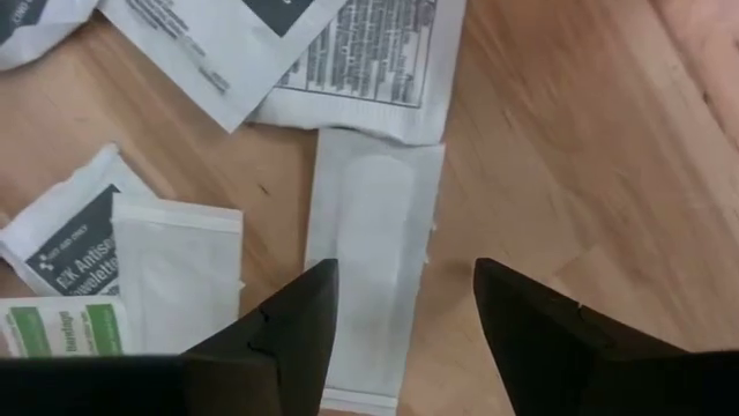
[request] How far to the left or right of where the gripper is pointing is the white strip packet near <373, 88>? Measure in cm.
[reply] Close to 1.1 centimeters left.
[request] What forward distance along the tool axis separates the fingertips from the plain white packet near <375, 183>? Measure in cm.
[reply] 0.6 centimeters from the fingertips.
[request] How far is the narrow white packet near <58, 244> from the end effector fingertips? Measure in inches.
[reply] Distance is 4.1 inches.
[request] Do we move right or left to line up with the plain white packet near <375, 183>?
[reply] Should be left.
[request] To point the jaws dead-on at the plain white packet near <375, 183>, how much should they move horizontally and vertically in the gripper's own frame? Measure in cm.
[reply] Shift 1.1 centimeters left and 2.5 centimeters up.
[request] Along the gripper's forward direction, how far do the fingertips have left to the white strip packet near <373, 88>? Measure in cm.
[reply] Roughly 1.0 centimeters.
